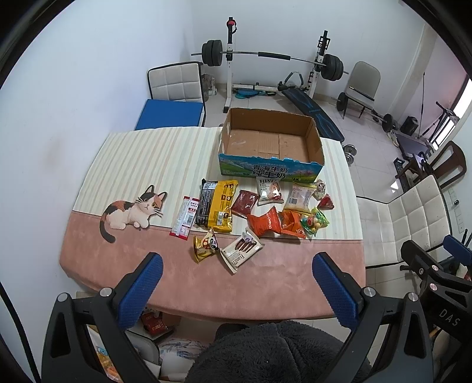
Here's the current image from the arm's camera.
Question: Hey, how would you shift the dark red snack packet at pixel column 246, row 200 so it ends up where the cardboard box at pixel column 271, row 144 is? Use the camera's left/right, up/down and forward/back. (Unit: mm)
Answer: Right by 107 mm, then up by 226 mm, then forward by 117 mm.

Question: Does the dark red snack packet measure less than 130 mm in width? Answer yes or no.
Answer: Yes.

